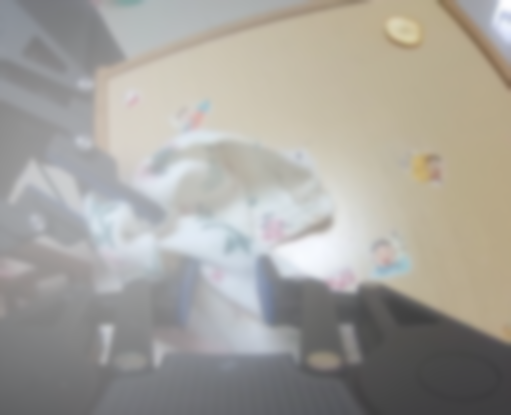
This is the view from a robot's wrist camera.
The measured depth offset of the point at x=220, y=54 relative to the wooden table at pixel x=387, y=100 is 42 millimeters.
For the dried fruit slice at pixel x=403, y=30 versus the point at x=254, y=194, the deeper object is the dried fruit slice at pixel x=403, y=30.
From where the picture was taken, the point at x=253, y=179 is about 192 millimeters away.
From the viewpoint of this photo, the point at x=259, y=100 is 260 millimeters away.
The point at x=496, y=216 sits 199 millimeters from the camera.
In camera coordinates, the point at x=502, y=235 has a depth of 193 millimeters.
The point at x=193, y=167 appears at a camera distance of 157 millimeters.
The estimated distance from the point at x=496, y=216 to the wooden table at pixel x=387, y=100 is 126 millimeters.
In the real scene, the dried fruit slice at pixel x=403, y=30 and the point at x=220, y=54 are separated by 179 millimeters, point to point.
